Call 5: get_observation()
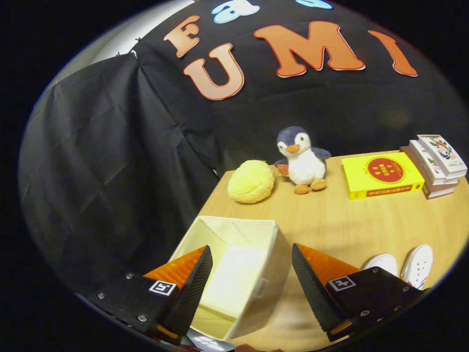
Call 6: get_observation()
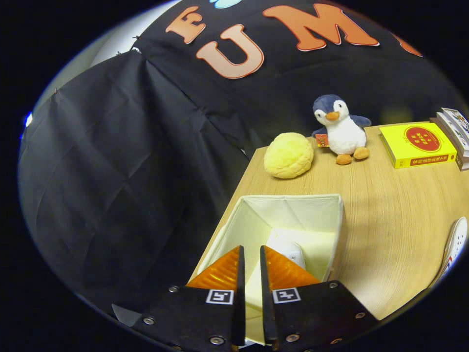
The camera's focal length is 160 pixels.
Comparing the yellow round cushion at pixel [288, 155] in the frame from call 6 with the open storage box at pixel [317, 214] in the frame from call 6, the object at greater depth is the yellow round cushion.
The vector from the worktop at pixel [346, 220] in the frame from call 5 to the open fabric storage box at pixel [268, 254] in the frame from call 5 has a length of 273 mm.
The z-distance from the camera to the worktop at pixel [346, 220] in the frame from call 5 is 330 mm.
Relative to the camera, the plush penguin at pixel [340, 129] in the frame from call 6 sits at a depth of 365 mm.
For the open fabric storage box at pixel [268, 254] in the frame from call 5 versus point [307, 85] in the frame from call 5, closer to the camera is the open fabric storage box at pixel [268, 254] in the frame from call 5.
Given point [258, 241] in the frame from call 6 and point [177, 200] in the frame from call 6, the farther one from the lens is point [177, 200] in the frame from call 6.
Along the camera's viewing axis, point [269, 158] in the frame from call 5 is 897 mm out.
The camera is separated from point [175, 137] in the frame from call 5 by 956 mm.
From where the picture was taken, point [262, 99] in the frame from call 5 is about 646 mm away.
